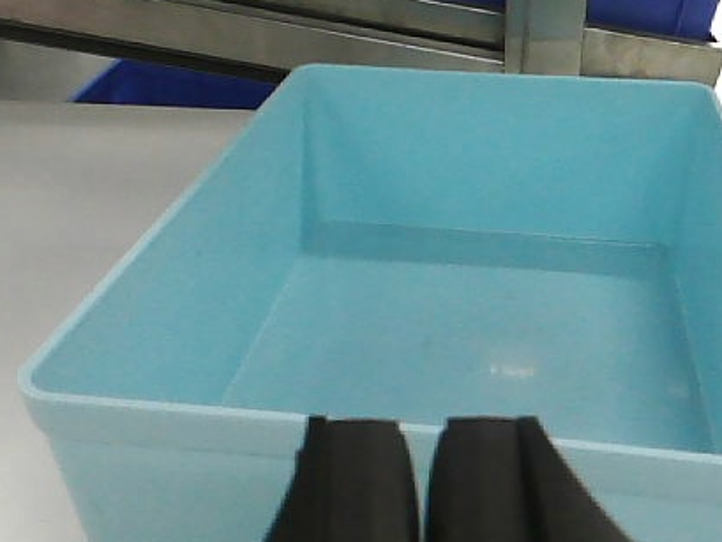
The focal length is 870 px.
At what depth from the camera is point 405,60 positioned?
682 mm

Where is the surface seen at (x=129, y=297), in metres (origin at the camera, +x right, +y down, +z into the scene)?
(-0.080, 0.009, 0.314)

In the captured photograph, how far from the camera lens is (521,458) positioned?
0.326 ft

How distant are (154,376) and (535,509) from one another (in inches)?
10.56

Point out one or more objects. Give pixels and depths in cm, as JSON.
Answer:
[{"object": "blue tub", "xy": [489, 325], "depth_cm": 45.3}]

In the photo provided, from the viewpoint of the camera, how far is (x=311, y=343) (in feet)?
1.466

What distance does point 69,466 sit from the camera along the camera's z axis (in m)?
0.269

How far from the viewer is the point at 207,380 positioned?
0.391m

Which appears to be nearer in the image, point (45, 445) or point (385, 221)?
point (45, 445)

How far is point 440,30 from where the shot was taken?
692 mm

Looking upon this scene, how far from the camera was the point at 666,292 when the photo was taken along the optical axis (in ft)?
1.561

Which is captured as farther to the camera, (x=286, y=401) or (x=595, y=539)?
(x=286, y=401)

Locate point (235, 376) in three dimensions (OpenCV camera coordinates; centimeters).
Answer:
(-5.9, 5.0, 42.5)

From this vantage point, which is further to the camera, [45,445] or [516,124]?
[516,124]

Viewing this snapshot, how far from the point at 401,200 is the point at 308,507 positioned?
1.506 ft

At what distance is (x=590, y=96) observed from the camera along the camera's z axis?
1.611 feet

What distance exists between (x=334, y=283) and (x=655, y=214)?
0.198m

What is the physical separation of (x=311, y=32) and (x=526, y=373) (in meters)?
0.389
